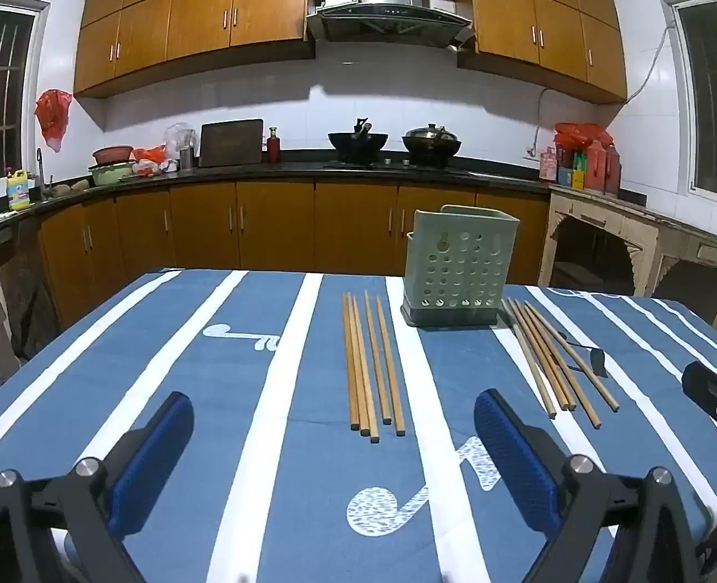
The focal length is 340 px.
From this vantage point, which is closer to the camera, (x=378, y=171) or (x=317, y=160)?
(x=378, y=171)

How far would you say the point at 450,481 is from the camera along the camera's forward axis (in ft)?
0.67

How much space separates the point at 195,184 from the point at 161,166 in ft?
2.26

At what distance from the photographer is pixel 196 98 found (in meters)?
1.79

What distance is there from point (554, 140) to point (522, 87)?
1.347 feet

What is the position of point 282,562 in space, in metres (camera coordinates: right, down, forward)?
(-0.040, 0.153, 0.143)

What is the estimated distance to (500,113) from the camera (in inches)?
72.23

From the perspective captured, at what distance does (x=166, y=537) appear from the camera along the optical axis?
0.14 m

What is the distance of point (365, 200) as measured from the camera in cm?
151.9

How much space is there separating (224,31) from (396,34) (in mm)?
965

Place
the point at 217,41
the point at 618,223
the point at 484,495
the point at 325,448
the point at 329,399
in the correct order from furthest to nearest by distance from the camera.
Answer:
the point at 217,41, the point at 618,223, the point at 329,399, the point at 325,448, the point at 484,495

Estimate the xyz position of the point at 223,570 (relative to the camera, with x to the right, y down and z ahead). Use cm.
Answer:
(-7.3, 15.7, 13.0)

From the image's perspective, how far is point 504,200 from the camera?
1.50 metres

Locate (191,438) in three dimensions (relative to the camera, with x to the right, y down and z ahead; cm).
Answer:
(-12.8, 11.4, 22.2)

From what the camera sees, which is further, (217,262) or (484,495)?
(217,262)

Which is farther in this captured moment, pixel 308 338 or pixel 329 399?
pixel 308 338

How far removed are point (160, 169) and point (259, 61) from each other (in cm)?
94.8

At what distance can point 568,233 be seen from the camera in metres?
1.50

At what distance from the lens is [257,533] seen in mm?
158

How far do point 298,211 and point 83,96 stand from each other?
1.91m

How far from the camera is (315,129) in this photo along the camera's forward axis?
6.235 ft

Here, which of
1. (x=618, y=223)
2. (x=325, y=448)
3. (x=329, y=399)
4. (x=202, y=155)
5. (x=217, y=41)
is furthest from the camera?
(x=202, y=155)

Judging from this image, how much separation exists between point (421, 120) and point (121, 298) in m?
1.95
